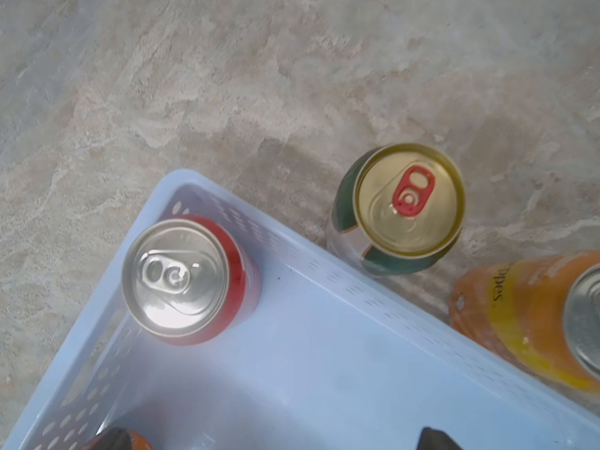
The approach depth from the fingertips to the orange can near 583,316 is about 71 mm.
From the fingertips, the distance to the green can near 393,226 comes to 115 mm.
The lateral correction needed for the orange can near 583,316 is to the right.
